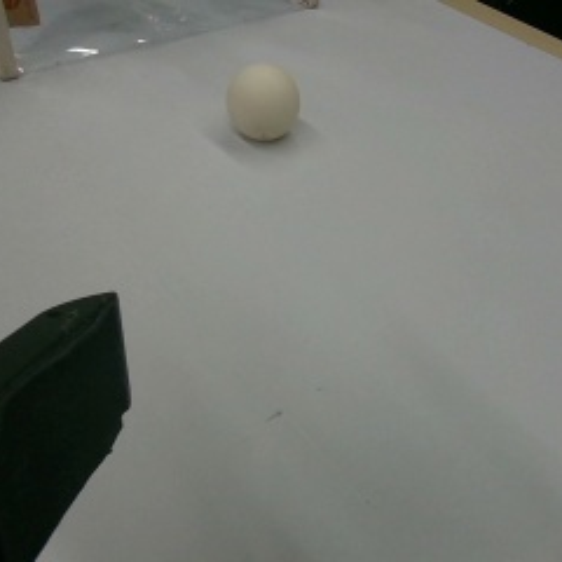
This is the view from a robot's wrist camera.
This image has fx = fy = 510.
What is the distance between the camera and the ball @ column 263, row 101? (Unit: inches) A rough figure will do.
Approx. 10 in
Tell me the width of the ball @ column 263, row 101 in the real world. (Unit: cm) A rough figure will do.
Approx. 4 cm
